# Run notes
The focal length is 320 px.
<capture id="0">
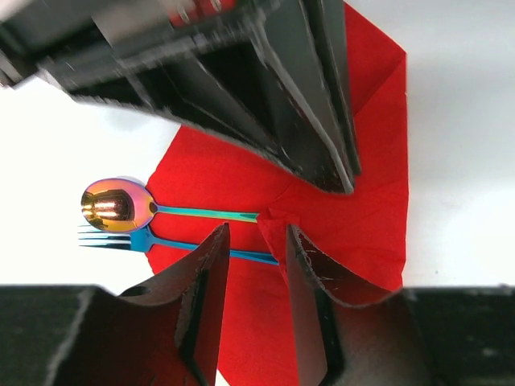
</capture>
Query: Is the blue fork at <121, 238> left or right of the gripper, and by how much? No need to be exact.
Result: 10 cm left
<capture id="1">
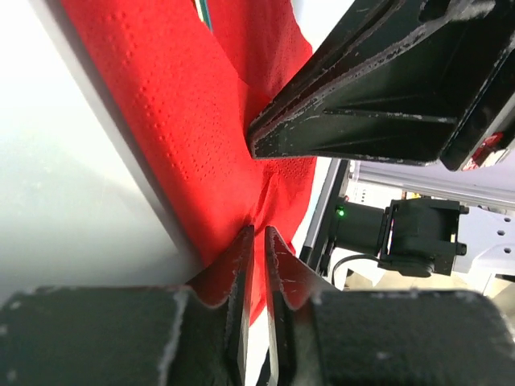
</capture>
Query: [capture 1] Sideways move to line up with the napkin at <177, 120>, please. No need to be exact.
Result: 2 cm left
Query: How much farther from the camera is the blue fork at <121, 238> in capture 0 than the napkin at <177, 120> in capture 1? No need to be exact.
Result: 15 cm
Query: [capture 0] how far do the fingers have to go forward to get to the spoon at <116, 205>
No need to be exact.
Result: 5 cm
